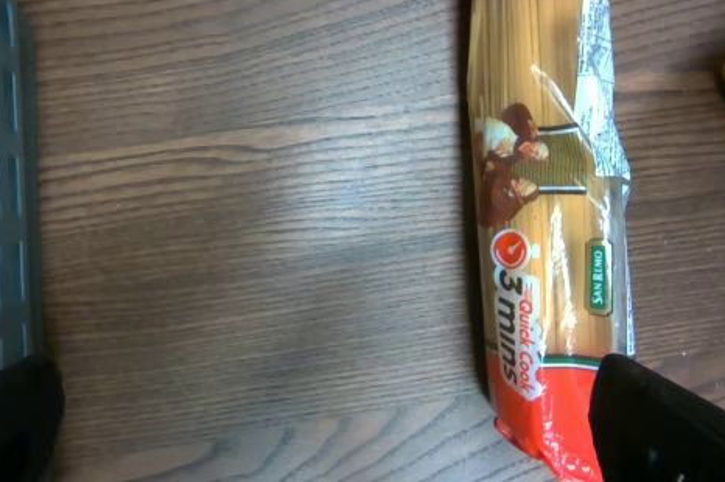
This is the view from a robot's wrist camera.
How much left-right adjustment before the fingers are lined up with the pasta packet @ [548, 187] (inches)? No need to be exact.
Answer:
right 4in
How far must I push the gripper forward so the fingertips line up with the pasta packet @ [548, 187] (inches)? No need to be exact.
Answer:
approximately 5in
